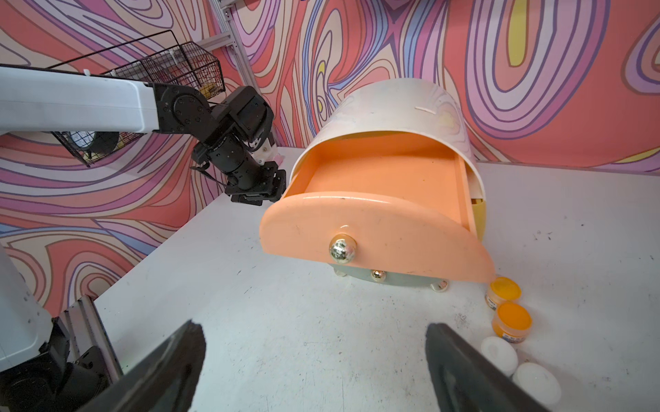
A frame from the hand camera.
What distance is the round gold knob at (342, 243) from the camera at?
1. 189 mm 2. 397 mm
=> 1
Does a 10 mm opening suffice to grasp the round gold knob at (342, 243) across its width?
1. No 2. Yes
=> 1
